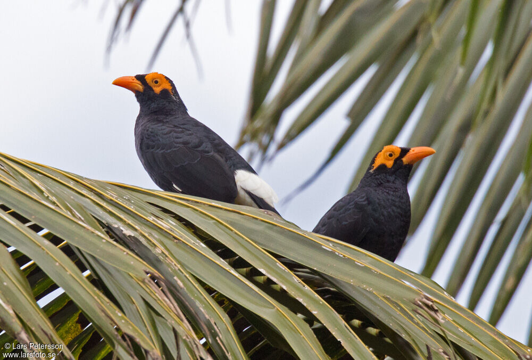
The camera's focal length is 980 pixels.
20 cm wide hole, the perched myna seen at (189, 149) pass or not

Yes

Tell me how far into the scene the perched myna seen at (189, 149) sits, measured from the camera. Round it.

105 cm

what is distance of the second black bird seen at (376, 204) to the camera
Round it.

105 cm

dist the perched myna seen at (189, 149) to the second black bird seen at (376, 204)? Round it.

21 cm

